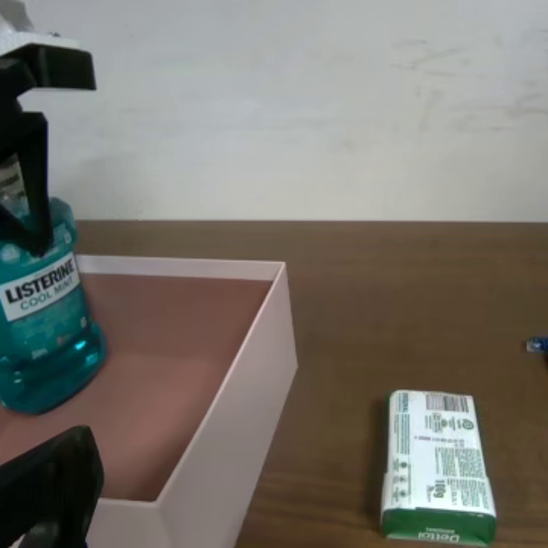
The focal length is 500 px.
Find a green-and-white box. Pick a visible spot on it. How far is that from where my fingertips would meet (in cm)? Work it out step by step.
Where the fingertips would meet: pixel (335, 453), depth ≈ 9.5 cm
Green-and-white box: pixel (437, 495), depth ≈ 24.7 cm
Forward = object depth - fingertip depth = 24.7 - 9.5 = 15.2 cm
Right of the fingertips ≈ 5.1 cm
Down from the fingertips ≈ 7.7 cm
Distance = √(forward² + right² + down²) = √(15.2² + 5.1² + 7.7²) = 17.8 cm
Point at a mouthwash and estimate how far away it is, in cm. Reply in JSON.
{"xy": [44, 335], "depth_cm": 31.2}
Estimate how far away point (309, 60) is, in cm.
54.8
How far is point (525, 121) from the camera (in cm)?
55.1
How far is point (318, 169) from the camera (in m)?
0.61
